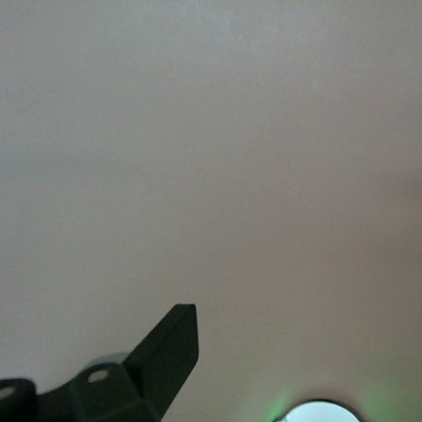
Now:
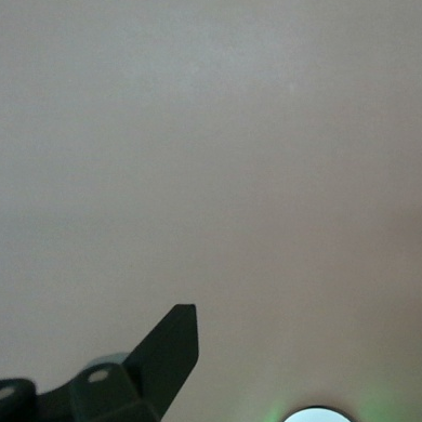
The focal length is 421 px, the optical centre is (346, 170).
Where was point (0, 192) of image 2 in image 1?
[11, 174]
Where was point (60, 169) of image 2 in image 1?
[71, 155]
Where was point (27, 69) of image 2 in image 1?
[37, 50]
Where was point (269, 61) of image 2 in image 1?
[293, 55]
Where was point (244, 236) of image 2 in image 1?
[258, 234]
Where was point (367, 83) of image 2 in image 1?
[396, 86]
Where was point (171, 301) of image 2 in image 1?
[183, 292]
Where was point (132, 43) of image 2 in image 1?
[148, 28]
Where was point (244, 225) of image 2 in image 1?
[259, 223]
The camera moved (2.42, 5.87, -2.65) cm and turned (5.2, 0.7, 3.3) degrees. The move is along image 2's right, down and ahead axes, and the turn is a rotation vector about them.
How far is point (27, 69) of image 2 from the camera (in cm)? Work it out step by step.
In image 1: (37, 50)
Lens distortion: small
Without the rotation = (37, 50) rotated by (-5.2, -0.7, -3.3) degrees = (30, 107)
Shift in y = 107 − 69 = 38 px
Pixels from centre = 107 − 170 = -63 px
Depth = (focal length × move down − pixels from centre × move ahead) ÷ shift = (421 × 5.87 − (-63) × (-2.65)) ÷ 38 = (2471.27 − 166.95) ÷ 38 = 2304.32 ÷ 38 = 60.6 cm
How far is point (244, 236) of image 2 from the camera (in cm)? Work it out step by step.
In image 1: (258, 234)
Lens distortion: small
Without the rotation = (258, 234) rotated by (-5.2, -0.7, -3.3) degrees = (256, 279)
Shift in y = 279 − 236 = 43 px
Pixels from centre = 279 − 170 = 109 px
Depth = (focal length × move down − pixels from centre × move ahead) ÷ shift = (421 × 5.87 − 109 × (-2.65)) ÷ 43 = (2471.27 − (-288.85)) ÷ 43 = 2760.12 ÷ 43 = 64.2 cm
